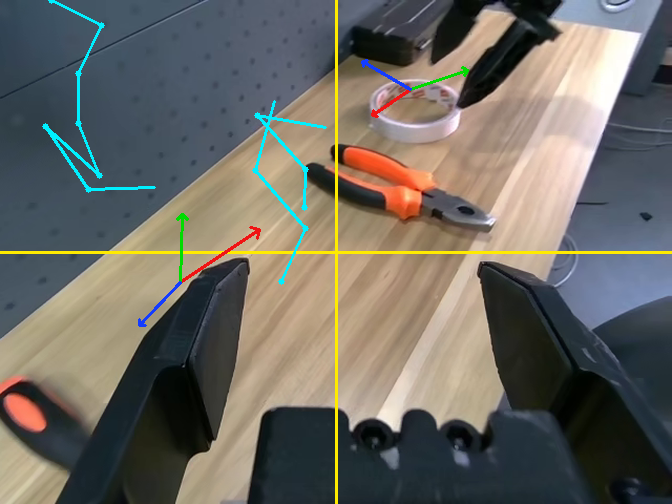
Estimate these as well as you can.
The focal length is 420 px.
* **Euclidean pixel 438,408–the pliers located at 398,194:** 15.6 cm
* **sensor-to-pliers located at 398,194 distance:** 31.1 cm
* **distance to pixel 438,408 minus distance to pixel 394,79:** -23.2 cm
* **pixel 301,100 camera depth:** 43.2 cm
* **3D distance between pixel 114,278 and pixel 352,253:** 17.0 cm
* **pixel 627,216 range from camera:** 107.0 cm
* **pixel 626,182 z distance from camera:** 114.8 cm
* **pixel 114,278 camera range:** 29.5 cm
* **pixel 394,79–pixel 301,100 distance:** 10.4 cm
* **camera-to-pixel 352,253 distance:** 29.5 cm
